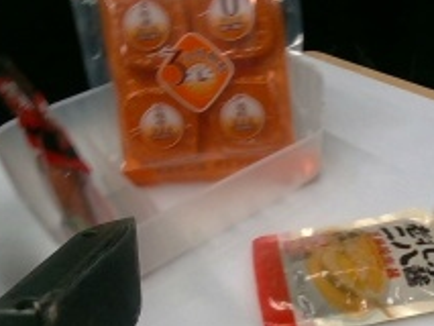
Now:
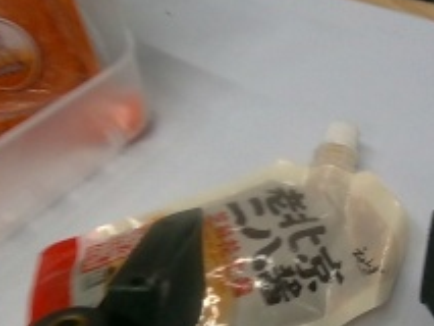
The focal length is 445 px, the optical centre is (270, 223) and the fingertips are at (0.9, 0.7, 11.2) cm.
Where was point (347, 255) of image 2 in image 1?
out of view
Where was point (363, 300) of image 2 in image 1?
out of view
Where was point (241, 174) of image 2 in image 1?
[384, 212]
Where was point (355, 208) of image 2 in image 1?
out of view
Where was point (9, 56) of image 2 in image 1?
[247, 119]
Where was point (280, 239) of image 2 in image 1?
[416, 250]
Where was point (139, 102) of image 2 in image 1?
[316, 160]
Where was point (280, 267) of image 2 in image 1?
[417, 266]
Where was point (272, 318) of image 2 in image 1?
[411, 294]
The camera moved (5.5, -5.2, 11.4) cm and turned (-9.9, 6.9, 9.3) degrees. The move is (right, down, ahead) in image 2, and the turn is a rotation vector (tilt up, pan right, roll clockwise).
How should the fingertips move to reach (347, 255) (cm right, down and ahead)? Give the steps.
In image 1: out of view, so can't triangulate
Estimated depth ≈ 18.3 cm
Right of the camera = (x − centre x) × depth ÷ focal length = (347 − 270) × 18.3 ÷ 445 = 3.2 cm
Down from the camera = (y − centre y) × depth ÷ focal length = (255 − 223) × 18.3 ÷ 445 = 1.3 cm
Offset = (right, down, depth) − fingertips = (3.2, 1.3, 18.3) − (0.9, 0.7, 11.2) = (2.3, 0.6, 7.1) cm
Between the fingers? no
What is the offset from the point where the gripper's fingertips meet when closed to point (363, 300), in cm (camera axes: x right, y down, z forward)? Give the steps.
In image 1: out of view, so can't triangulate
Estimated depth ≈ 16.5 cm
Right of the camera = (x − centre x) × depth ÷ focal length = (363 − 270) × 16.5 ÷ 445 = 3.4 cm
Down from the camera = (y − centre y) × depth ÷ focal length = (300 − 223) × 16.5 ÷ 445 = 2.9 cm
Offset = (right, down, depth) − fingertips = (3.4, 2.9, 16.5) − (0.9, 0.7, 11.2) = (2.5, 2.2, 5.3) cm
Between the fingers? no
